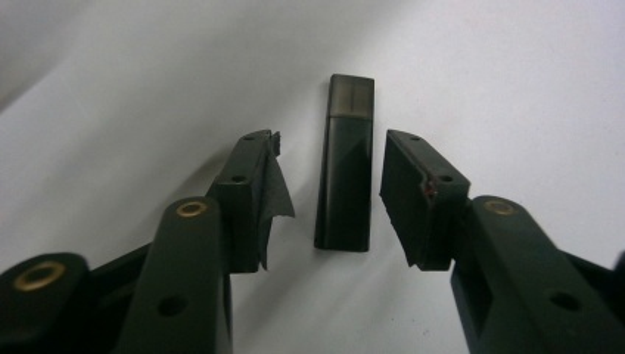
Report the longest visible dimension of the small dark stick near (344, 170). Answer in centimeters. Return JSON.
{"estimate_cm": 6.1}
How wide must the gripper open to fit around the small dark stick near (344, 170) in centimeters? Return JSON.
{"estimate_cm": 1.6}
